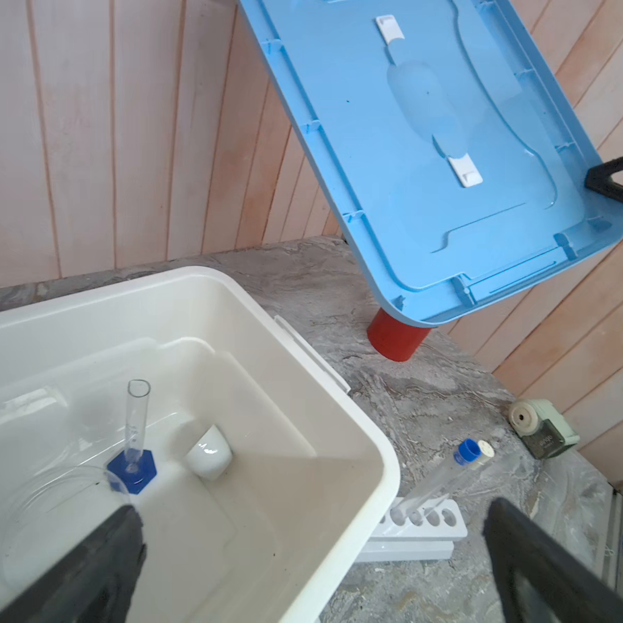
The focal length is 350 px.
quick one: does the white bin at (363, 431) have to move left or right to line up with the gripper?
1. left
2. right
1
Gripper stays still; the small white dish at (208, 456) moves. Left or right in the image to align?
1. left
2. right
2
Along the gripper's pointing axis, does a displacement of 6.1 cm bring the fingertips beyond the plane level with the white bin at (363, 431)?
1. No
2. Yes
1
